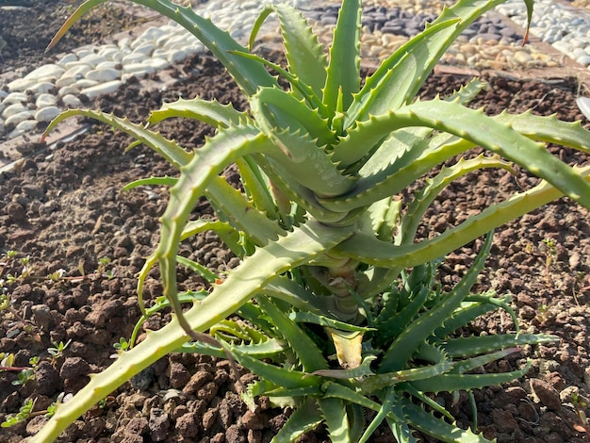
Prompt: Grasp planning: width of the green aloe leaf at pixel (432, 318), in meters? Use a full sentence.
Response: In reality, the green aloe leaf at pixel (432, 318) is 0.02m wide.

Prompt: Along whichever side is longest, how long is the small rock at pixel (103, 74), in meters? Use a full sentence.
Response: Lengthwise, the small rock at pixel (103, 74) comes in at around 0.06m.

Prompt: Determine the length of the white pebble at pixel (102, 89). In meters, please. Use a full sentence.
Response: From one end to the other, the white pebble at pixel (102, 89) is roughly 0.07m.

